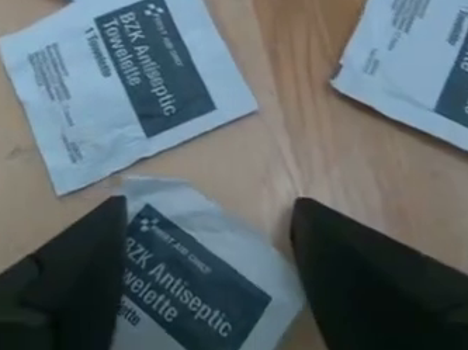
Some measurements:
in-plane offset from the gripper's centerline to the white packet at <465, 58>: 4.9 cm right and 3.9 cm up
